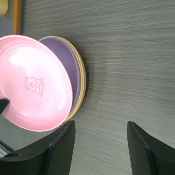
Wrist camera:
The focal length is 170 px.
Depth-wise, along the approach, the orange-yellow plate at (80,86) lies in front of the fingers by 0.163 m.
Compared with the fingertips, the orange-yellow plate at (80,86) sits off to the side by 0.044 m left.
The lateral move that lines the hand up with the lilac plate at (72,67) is 0.062 m left.
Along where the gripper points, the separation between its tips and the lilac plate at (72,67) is 0.203 m.
